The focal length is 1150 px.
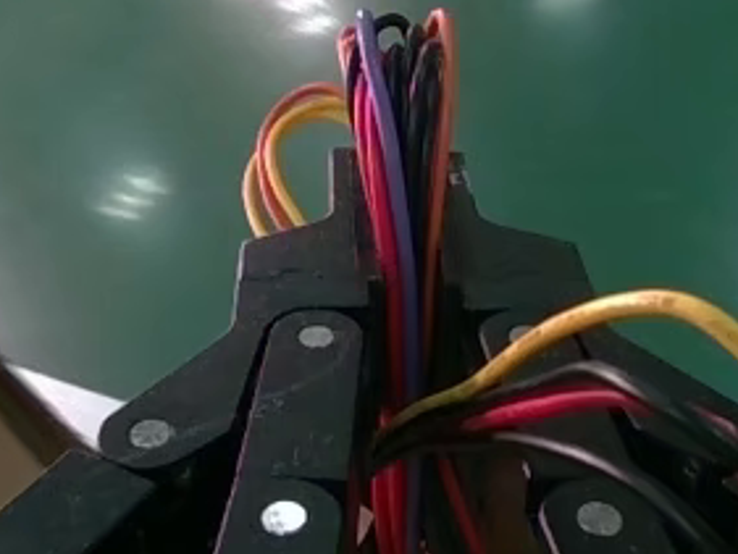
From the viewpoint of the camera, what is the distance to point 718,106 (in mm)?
1893

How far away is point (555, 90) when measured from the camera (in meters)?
2.075

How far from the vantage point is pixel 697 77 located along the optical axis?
1.970 meters

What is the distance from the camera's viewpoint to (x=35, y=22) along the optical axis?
3038 millimetres

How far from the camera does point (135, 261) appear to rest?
83.10 inches

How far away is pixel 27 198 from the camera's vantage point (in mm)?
2400
